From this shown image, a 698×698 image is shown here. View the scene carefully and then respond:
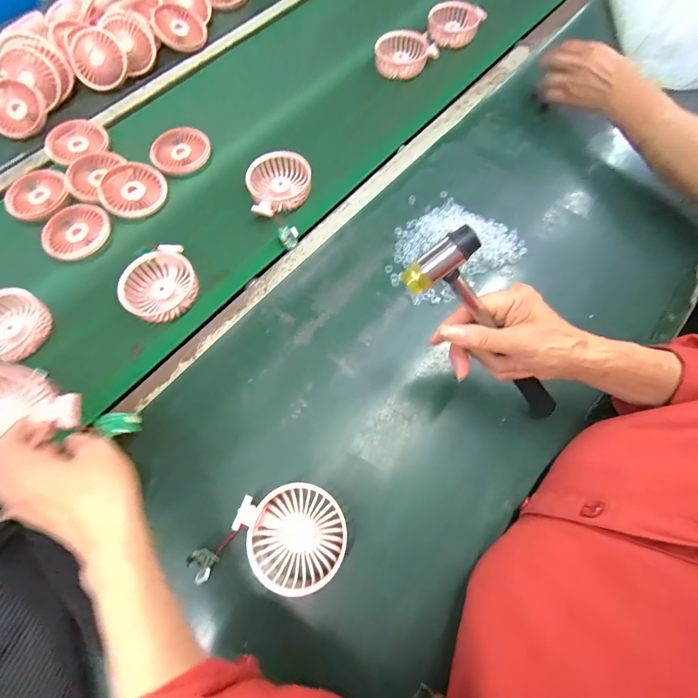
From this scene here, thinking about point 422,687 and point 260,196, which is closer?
point 422,687

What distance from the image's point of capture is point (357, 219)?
0.512m

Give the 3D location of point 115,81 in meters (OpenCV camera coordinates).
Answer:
(-0.396, -0.453, 0.618)

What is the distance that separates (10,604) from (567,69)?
0.896 metres

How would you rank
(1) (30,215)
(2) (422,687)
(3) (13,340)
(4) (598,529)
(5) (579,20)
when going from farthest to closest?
(5) (579,20) > (1) (30,215) > (3) (13,340) > (2) (422,687) > (4) (598,529)

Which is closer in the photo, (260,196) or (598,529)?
(598,529)

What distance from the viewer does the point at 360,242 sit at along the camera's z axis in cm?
49.0

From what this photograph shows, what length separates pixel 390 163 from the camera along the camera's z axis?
0.555 metres

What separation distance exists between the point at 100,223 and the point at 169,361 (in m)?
0.243

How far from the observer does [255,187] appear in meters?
0.518

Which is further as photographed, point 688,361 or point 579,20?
point 579,20

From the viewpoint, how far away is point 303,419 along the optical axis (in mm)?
401

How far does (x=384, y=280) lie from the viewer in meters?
0.474

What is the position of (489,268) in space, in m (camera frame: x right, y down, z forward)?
(0.184, -0.105, 0.478)

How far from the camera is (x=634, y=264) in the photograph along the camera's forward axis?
0.630 meters

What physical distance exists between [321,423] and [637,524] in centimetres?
27.4

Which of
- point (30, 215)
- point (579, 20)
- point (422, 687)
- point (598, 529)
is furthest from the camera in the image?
point (579, 20)

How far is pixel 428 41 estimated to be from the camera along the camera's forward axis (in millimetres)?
608

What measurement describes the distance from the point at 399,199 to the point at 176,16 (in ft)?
1.749

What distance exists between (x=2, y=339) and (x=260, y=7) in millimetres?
842

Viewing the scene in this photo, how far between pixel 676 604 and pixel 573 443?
0.190 metres

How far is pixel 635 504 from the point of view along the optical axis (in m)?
0.238

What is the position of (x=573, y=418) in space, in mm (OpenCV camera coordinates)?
(253, 79, 410)
